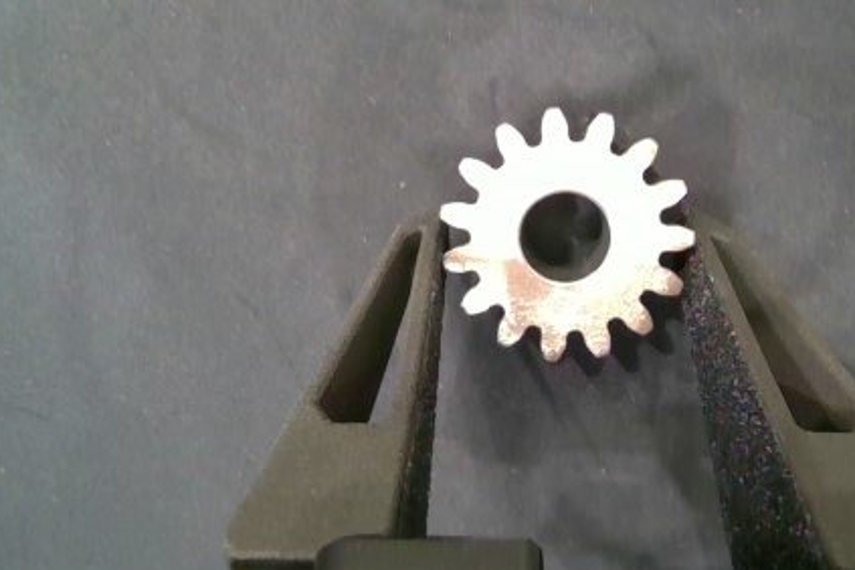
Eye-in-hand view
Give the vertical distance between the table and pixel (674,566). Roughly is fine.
0 cm
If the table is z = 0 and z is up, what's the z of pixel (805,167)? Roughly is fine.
0 cm
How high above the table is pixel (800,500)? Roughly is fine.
7 cm
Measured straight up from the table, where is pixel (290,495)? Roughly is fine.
7 cm
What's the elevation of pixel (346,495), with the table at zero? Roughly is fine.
7 cm
